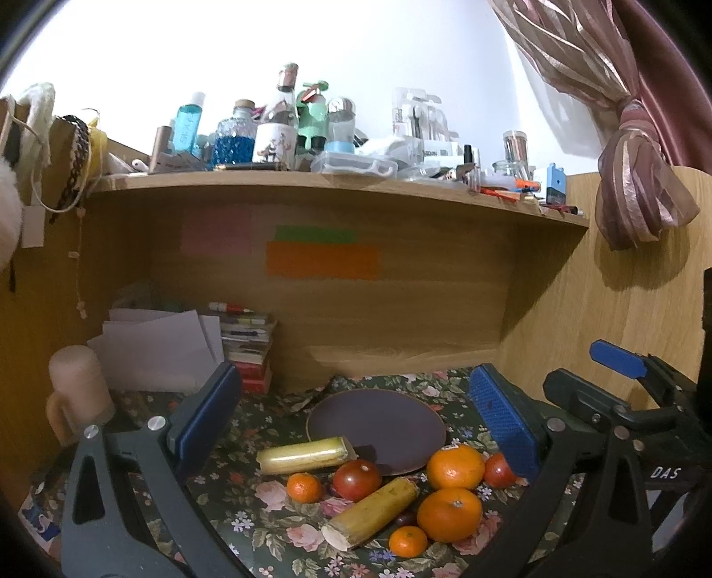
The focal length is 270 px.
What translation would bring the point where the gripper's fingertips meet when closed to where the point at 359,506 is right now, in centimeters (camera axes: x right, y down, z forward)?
(0.3, 16.6, 6.2)

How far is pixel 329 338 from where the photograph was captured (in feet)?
1.708

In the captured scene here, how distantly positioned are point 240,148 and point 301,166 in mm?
83

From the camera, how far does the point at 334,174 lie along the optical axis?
26.0 centimetres

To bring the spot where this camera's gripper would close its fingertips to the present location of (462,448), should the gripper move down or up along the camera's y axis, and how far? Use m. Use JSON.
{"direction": "down", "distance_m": 0.149}

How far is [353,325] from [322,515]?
1.175 ft

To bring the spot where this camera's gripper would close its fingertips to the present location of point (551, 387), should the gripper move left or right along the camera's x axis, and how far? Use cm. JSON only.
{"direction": "right", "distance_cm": 10.1}

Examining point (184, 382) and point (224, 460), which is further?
point (184, 382)

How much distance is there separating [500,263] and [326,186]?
451 mm

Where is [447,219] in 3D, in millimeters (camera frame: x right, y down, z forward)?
(180, -135, 510)

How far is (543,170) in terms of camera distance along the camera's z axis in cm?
37.8

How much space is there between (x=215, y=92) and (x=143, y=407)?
1.924 feet

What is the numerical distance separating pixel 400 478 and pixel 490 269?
0.463 metres

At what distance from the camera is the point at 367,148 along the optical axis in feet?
1.036

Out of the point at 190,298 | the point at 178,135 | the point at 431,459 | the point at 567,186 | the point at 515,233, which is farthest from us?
the point at 515,233

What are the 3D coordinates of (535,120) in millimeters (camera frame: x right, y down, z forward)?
(427, -398, 453)

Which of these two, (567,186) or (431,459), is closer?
(431,459)

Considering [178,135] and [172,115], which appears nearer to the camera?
[178,135]

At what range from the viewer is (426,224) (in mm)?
506

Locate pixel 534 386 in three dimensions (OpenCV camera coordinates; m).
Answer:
(0.363, 0.201, 0.445)

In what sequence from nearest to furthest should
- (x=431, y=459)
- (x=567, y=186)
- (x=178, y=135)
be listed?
1. (x=431, y=459)
2. (x=178, y=135)
3. (x=567, y=186)

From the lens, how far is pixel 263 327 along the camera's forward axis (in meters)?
0.411

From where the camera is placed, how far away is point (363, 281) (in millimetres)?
510

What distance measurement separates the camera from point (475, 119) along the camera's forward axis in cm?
49.3

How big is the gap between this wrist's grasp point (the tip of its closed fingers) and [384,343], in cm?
42.1

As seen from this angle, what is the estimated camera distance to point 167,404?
0.295m

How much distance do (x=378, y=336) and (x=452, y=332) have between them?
0.549ft
